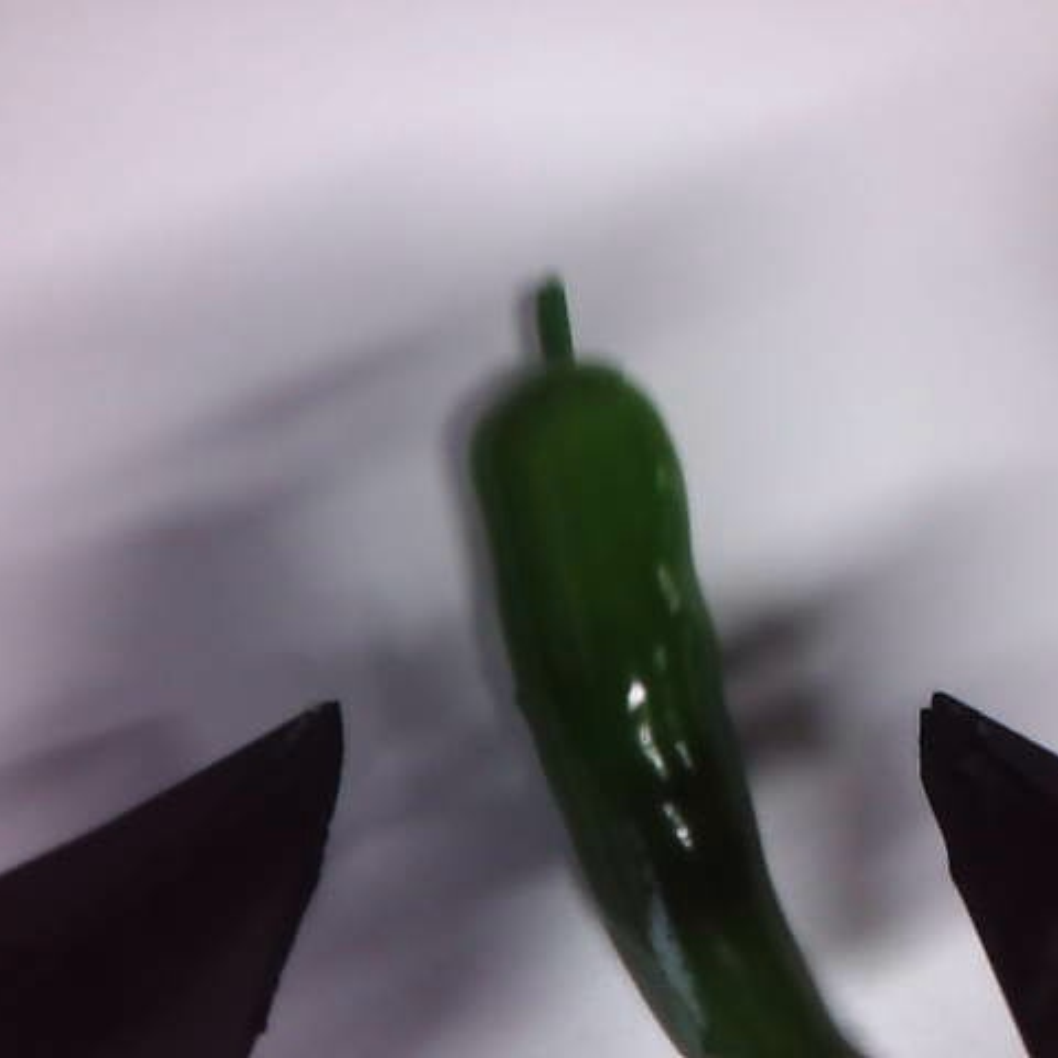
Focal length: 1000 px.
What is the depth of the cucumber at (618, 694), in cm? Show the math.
Physical size ~ 3.1 cm
Opposite edges: (528, 722), (720, 664)
Size in pixels = sqrt((720 - 528)**2 + (722 - 664)**2) = 201 px
Depth = focal length * physical size / size in pixels = 1000 * 3.1 / 201 = 15.4 cm
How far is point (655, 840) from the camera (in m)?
0.144
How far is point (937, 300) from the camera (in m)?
0.190
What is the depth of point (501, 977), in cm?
16.2
